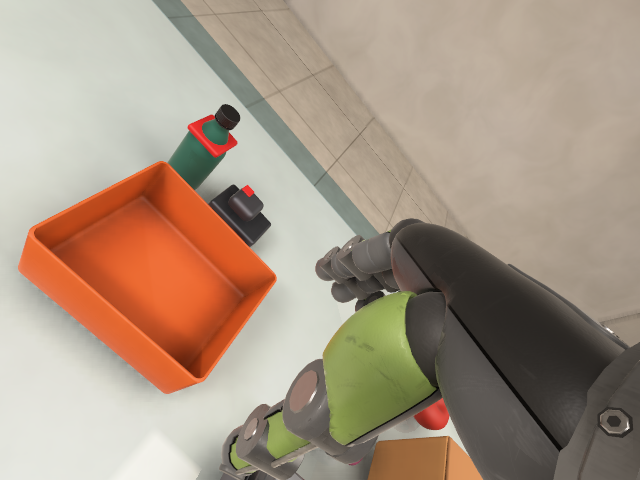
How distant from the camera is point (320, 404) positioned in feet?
0.31

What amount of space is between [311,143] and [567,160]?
86.94 inches

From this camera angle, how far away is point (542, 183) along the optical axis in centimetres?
303.0

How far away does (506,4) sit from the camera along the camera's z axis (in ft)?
8.09

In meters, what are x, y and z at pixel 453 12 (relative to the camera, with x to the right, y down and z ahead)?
(1.017, -1.733, 2.601)

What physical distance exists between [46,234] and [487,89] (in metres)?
3.19

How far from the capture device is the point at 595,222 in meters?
3.05

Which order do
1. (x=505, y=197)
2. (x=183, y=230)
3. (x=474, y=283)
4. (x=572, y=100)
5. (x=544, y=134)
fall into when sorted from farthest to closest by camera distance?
(x=505, y=197), (x=544, y=134), (x=572, y=100), (x=183, y=230), (x=474, y=283)

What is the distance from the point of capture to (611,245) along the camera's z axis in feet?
10.18

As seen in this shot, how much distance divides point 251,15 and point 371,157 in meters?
1.37

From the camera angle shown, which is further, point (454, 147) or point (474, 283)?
point (454, 147)

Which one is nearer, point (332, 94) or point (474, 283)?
point (474, 283)

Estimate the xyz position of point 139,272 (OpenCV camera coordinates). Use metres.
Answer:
(-0.235, 0.042, 0.446)

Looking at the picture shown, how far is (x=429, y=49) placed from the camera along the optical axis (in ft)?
9.15

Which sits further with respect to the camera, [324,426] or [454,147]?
[454,147]

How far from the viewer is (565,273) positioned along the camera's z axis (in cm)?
340.5

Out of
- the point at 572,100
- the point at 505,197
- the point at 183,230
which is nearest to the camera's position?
the point at 183,230

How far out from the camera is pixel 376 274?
0.18 metres

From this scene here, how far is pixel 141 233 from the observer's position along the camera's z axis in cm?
47.0

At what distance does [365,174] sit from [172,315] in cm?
231.7

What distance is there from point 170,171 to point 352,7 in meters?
3.04

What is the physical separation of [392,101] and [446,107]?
1.556 ft

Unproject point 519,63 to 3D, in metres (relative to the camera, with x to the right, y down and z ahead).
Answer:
(1.533, -1.356, 2.625)
